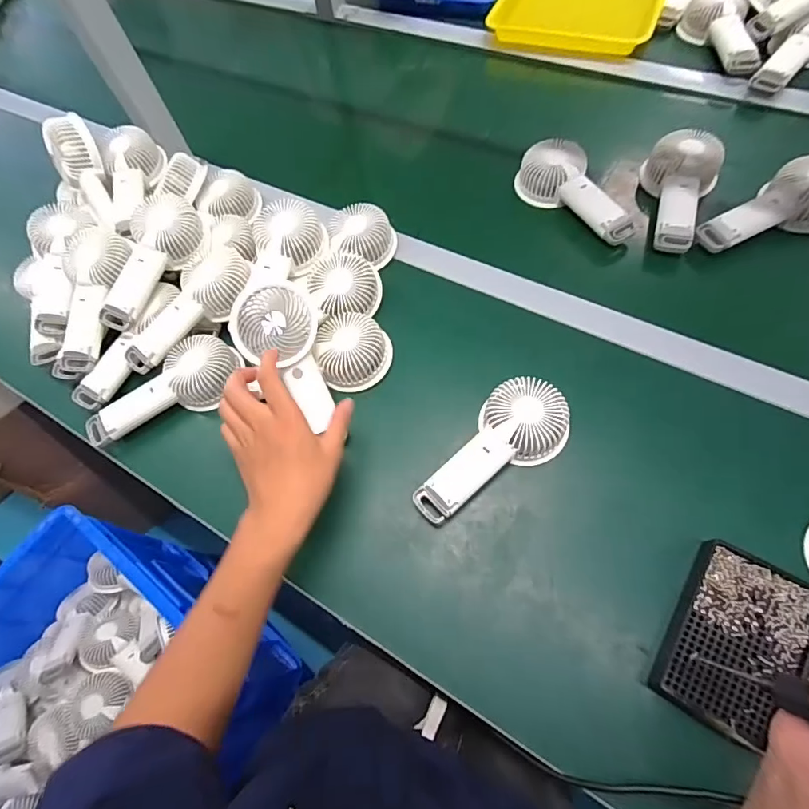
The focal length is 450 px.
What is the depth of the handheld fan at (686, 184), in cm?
55.1
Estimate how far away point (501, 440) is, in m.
0.432
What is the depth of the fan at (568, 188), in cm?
57.7
